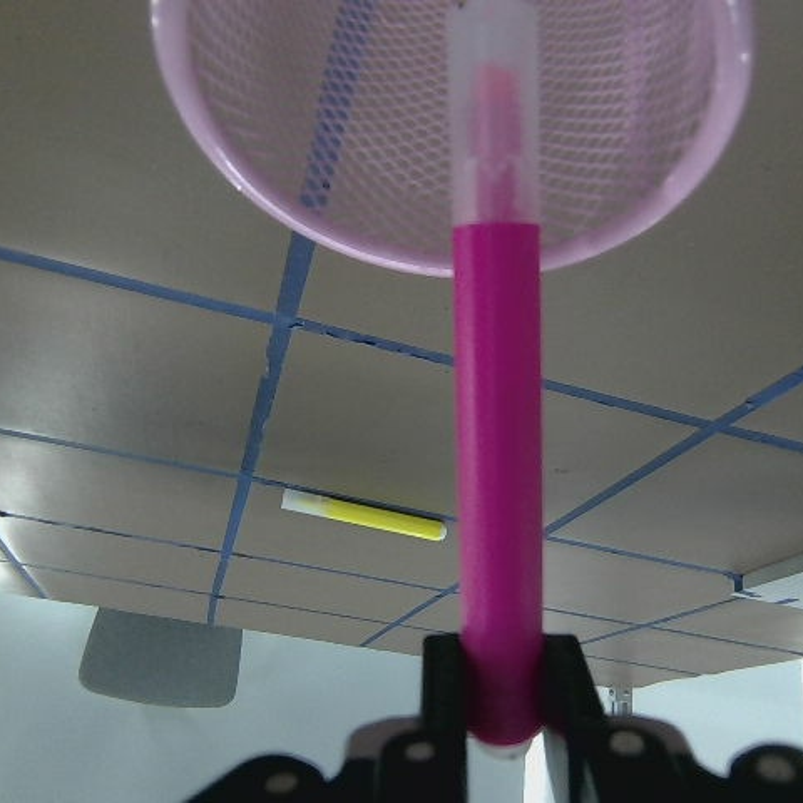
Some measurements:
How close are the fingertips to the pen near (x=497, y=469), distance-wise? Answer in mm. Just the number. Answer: 53
